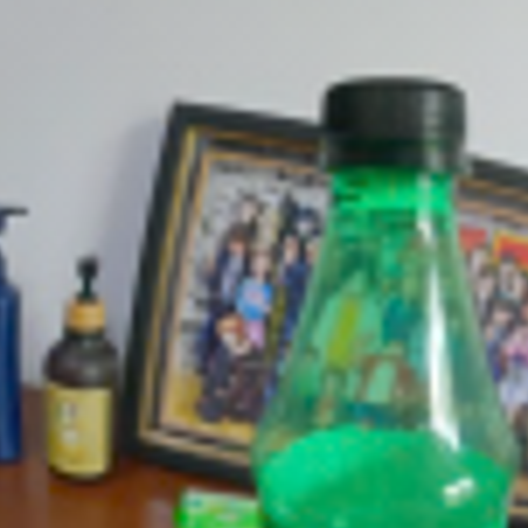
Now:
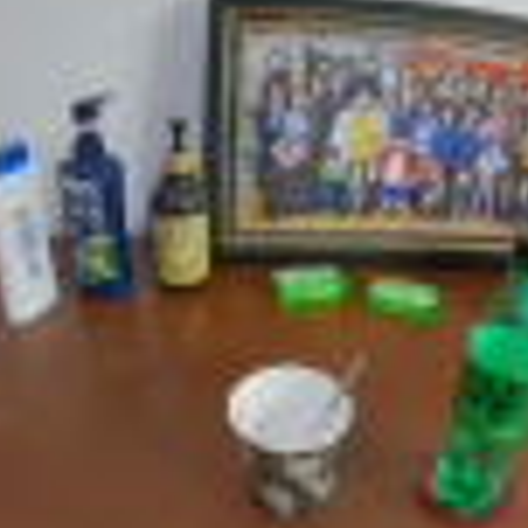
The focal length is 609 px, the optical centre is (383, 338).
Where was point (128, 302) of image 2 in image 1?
[15, 473]
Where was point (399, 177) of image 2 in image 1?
[385, 397]
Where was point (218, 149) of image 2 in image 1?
[151, 312]
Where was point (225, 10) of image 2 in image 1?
[189, 132]
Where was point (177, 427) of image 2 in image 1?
out of view
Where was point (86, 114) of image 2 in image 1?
out of view
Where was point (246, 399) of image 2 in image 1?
out of view
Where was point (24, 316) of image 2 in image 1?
out of view
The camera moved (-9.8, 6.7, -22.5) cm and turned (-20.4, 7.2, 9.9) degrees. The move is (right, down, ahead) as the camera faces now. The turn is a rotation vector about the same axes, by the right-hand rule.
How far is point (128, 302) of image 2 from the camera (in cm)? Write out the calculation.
Match in image 1: (15, 473)
Lens distortion: too large to triangulate
Depth by eye ≈ 69.2 cm
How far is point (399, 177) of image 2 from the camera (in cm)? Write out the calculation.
Match in image 1: (385, 397)
Lens distortion: small
With the camera's turn undone = (385, 397) rotated by (20.4, -7.2, -9.9) degrees = (298, 182)
Disparity in x = 298 - 399 = -101 px
Pixels from centre = 298 - 383 = -85 px
Depth = (focal length × move right - pixels from centre × move ahead) / disparity = (609 × (-9.8) - (-85) × (-22.5)) / (-101) = (-5968.2 - 1912.5) / (-101) = -7880.7 / (-101) = 78.0 cm
